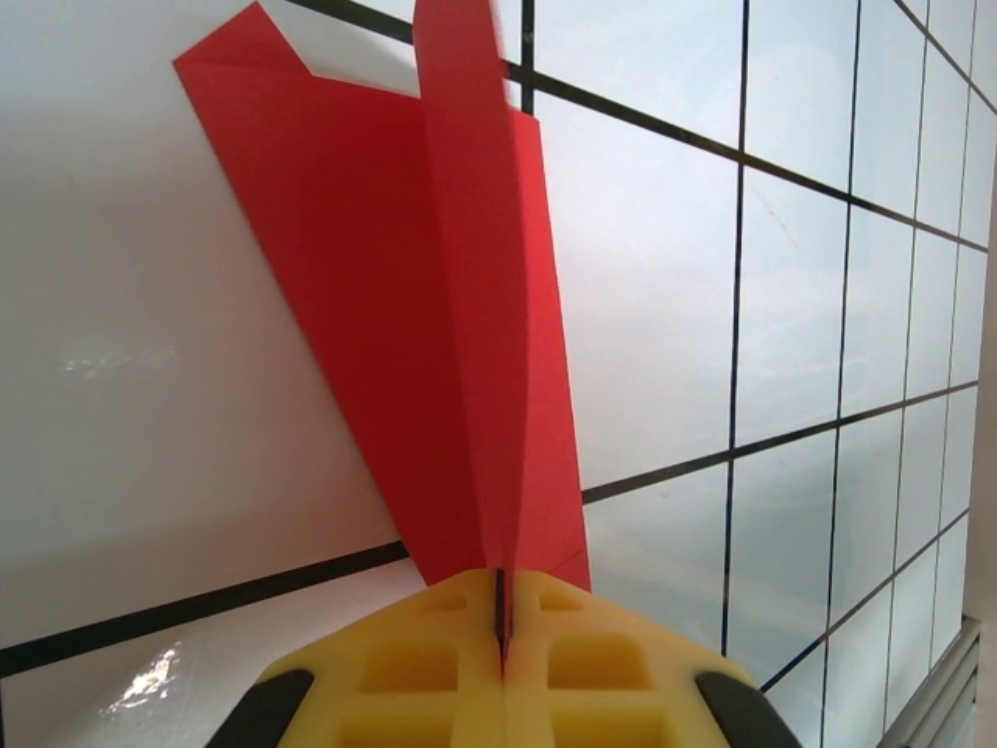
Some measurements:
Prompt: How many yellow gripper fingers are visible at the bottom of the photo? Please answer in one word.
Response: Two

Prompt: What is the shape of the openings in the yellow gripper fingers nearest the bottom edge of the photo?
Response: The openings are roughly rectangular with rounded corners.

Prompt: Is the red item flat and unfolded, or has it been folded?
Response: The red item has been folded.

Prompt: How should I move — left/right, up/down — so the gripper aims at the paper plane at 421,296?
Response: Left: 0.016 m, up: 0.033 m

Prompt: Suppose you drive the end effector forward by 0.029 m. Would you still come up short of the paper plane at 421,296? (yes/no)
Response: Yes

